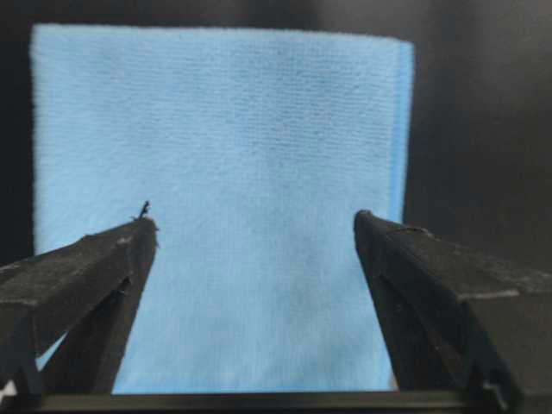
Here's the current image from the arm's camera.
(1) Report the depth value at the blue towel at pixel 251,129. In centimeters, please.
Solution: about 22.1 cm
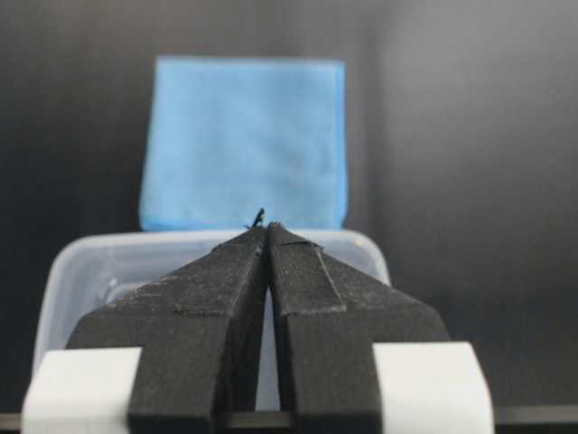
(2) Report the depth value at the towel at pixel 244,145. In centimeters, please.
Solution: about 44.5 cm
